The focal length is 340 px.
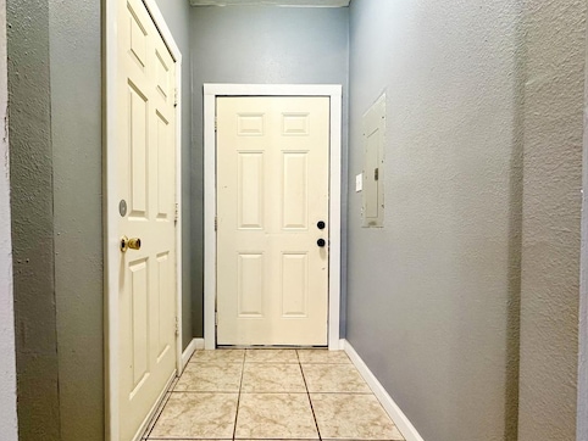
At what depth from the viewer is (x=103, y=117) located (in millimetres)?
1098

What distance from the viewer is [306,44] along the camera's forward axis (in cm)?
261

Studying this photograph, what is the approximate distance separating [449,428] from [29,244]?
135cm

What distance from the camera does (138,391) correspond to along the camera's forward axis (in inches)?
53.8

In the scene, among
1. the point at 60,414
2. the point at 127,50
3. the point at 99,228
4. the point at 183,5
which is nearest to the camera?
the point at 60,414

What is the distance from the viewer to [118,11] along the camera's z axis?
122cm

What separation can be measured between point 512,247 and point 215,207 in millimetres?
1979

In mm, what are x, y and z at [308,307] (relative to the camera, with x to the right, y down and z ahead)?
(94, 673, 2601)

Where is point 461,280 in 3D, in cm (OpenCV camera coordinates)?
(53, 20, 113)

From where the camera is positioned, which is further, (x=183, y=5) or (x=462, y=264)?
(x=183, y=5)

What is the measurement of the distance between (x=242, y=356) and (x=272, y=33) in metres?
2.39

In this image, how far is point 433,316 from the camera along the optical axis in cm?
130

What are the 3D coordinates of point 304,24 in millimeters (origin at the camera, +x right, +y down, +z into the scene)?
(60, -1456, 2607)

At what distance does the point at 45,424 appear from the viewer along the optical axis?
0.71 metres

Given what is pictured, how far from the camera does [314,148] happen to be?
8.58 ft

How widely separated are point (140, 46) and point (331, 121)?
1501 mm

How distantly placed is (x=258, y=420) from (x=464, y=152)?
1.42 m

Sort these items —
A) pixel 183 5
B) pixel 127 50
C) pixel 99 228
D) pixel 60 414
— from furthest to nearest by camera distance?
pixel 183 5
pixel 127 50
pixel 99 228
pixel 60 414

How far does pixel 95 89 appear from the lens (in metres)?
1.05

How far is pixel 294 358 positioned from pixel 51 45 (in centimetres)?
221

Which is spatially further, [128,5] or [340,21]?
[340,21]

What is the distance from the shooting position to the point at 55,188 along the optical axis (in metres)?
0.80
